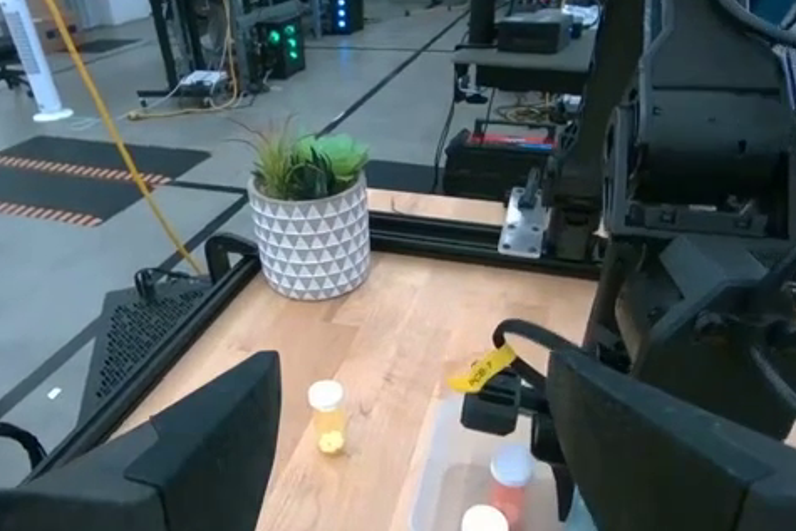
(1) To help someone find the potted plant at (305, 185), should I tell them to look right of the white cap at (485, 523) in the image?
Solution: no
(2) To pan the camera from the white cap at (485, 523) toward the potted plant at (305, 185), which way should it turn, left or right?
Solution: left
